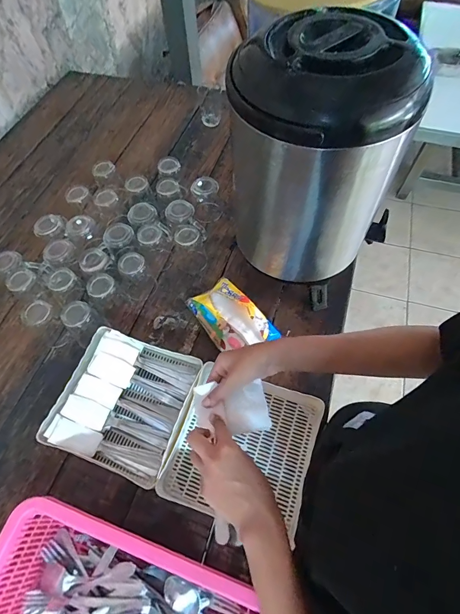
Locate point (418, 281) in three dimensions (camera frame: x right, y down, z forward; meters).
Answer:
(0.821, -0.115, 1.478)

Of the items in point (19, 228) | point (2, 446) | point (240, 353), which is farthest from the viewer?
point (19, 228)

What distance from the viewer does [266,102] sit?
36.9cm

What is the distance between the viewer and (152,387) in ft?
1.99

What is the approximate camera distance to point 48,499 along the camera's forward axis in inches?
17.59

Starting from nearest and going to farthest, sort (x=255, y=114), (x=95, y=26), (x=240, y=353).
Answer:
(x=255, y=114) < (x=240, y=353) < (x=95, y=26)

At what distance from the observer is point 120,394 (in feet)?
1.96

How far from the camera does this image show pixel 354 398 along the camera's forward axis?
1.870ft

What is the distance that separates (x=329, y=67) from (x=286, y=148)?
91 millimetres

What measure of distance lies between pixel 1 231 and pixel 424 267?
5.199 ft

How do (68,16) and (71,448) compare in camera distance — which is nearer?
(71,448)

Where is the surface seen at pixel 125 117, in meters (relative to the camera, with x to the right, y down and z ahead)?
(-0.318, -0.576, 0.990)

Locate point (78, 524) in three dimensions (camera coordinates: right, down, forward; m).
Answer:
(-0.190, 0.273, 0.434)

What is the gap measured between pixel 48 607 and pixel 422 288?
1.54 metres

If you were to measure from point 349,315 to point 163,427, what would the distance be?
1042mm

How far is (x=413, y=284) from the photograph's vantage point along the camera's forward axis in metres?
1.48

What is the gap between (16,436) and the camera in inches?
23.83

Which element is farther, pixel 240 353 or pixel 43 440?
pixel 43 440

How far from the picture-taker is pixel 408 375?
0.43 metres

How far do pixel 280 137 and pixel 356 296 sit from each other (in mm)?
1183

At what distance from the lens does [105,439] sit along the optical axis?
0.57 meters

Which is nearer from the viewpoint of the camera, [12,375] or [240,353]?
[240,353]

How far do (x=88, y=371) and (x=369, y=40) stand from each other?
61.3 centimetres
